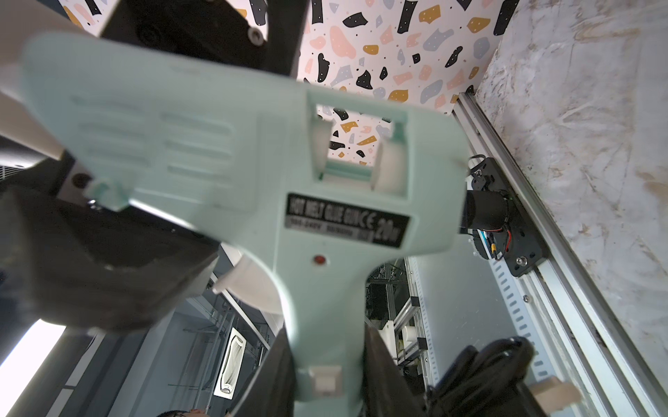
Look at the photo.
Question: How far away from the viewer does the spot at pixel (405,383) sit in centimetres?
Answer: 6.6 cm

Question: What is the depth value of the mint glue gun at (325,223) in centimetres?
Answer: 6.2 cm

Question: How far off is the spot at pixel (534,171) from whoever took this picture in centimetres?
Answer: 34.1 cm

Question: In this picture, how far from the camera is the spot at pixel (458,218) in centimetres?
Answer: 6.2 cm

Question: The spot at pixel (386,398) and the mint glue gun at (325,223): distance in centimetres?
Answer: 4.6 cm

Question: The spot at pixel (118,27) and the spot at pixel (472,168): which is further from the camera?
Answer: The spot at pixel (472,168)

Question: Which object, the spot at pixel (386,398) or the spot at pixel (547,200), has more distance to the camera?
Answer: The spot at pixel (547,200)

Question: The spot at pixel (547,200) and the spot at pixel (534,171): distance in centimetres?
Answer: 4.6 cm

